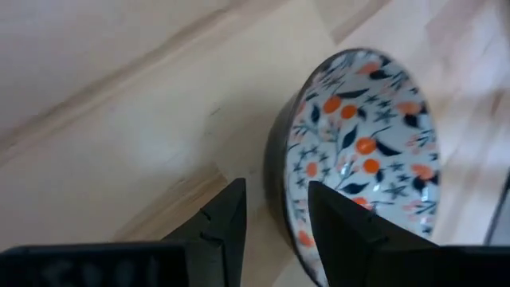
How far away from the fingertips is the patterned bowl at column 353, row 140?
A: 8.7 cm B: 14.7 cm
A
